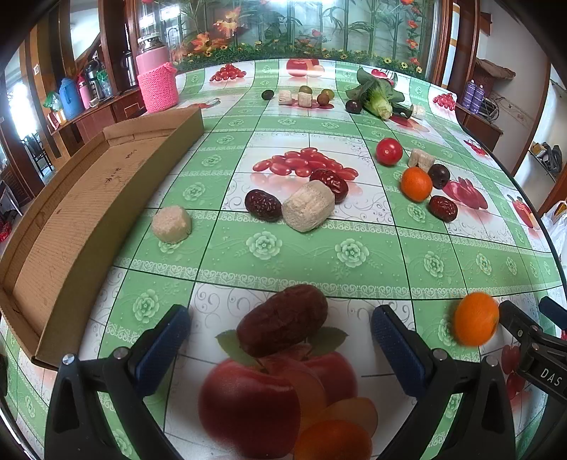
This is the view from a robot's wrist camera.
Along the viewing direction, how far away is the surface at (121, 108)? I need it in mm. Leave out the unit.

876

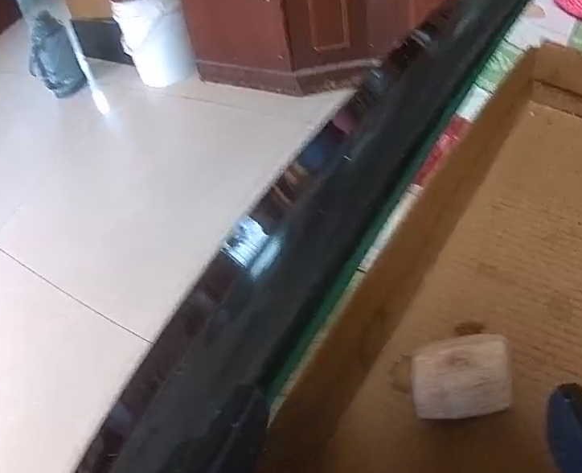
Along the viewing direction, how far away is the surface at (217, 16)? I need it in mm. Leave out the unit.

1440

